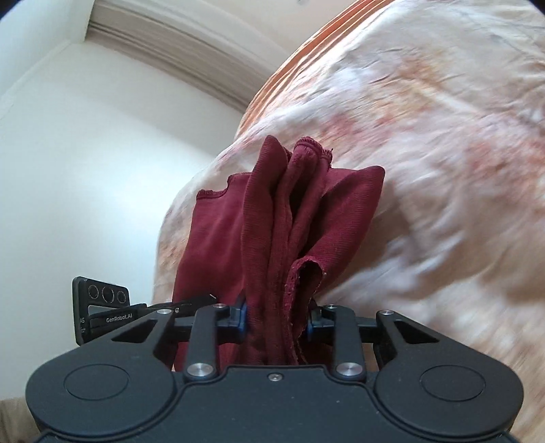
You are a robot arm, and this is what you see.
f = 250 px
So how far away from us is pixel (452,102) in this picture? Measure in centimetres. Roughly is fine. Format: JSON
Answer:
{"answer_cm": 17}
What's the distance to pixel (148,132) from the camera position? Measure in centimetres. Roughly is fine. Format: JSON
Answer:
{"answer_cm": 177}
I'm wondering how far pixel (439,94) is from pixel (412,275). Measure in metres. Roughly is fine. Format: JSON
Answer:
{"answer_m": 0.18}
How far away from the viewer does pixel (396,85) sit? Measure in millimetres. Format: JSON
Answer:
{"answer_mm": 240}
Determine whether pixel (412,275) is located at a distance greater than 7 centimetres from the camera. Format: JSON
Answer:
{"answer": true}
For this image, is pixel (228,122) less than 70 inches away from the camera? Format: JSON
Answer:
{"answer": false}
